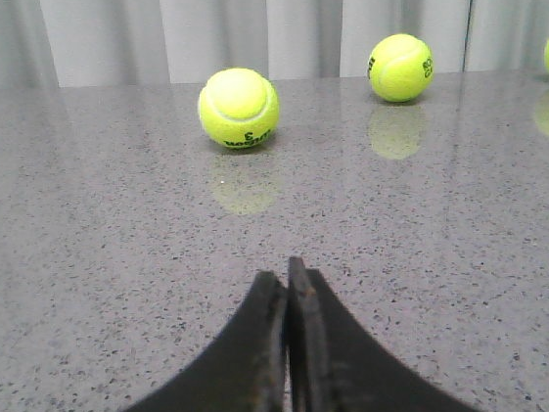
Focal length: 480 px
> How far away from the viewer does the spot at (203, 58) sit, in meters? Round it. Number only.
0.64
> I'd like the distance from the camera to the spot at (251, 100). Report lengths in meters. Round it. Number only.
0.38
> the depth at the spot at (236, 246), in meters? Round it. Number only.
0.28
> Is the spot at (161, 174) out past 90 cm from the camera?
no
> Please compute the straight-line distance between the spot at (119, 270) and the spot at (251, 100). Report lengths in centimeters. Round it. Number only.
18
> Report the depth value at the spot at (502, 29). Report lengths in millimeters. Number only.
594
